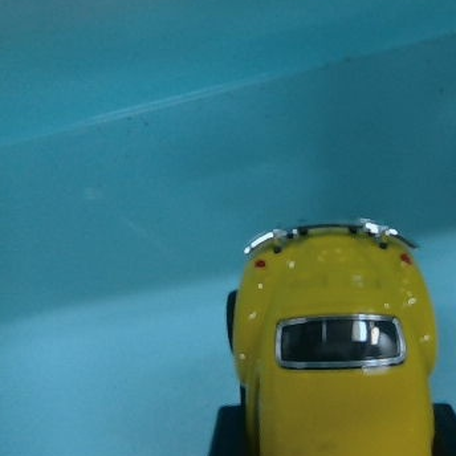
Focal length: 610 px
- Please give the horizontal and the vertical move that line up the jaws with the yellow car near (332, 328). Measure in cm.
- Left 0.3 cm and up 3.7 cm.
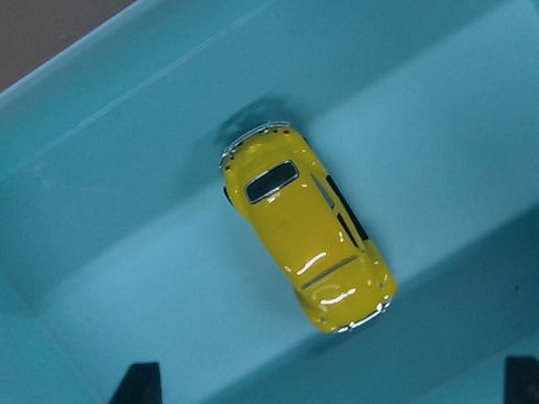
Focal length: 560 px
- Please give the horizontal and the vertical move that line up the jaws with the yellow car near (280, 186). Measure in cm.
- Left 1.5 cm and up 4.2 cm.
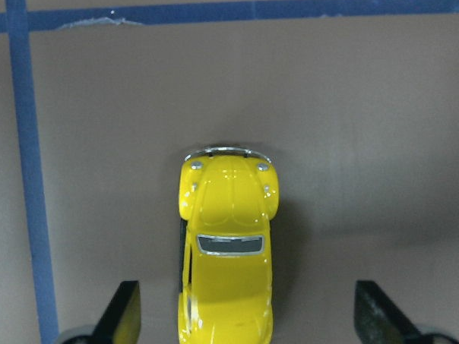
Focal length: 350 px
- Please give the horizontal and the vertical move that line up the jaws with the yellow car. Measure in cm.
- Left 0.8 cm and up 4.6 cm.
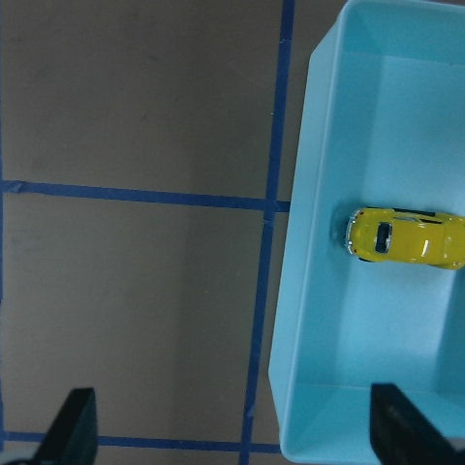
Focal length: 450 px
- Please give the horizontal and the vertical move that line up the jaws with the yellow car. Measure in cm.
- Right 16.3 cm and up 3.6 cm.
